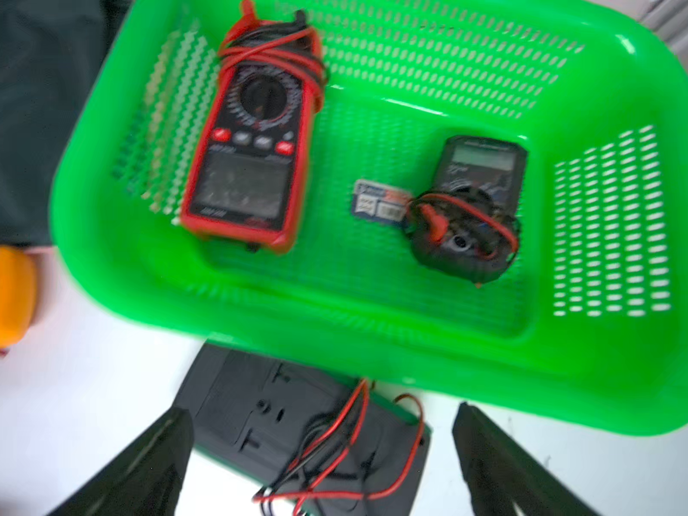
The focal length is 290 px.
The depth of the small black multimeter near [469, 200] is 21.8 centimetres.
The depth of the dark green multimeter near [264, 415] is 19.2 centimetres.
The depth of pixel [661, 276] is 19.6 centimetres.
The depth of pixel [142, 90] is 16.9 centimetres.
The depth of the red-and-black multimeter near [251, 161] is 19.9 centimetres.
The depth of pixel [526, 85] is 26.8 centimetres.
